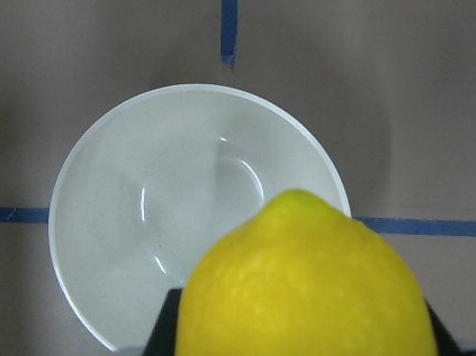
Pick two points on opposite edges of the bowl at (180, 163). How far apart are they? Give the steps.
Actual span ≈ 14.7 cm
Edge pixels: (55, 271), (297, 120)
Span in the image = √((297 − 55)² + (271 − 120)²) = 285 px
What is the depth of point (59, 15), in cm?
32.1
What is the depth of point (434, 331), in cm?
12.5
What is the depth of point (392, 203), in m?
0.322
